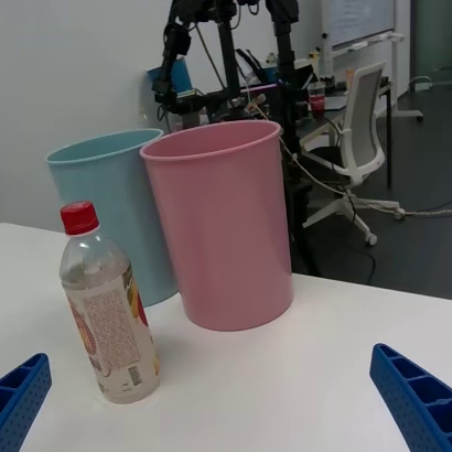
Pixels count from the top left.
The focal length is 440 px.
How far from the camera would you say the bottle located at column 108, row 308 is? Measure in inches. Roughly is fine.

About 16in

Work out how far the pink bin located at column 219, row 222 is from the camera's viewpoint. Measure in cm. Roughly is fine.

About 46cm

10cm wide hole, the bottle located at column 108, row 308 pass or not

Yes

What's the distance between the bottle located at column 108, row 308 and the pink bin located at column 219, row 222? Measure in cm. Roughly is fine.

About 15cm

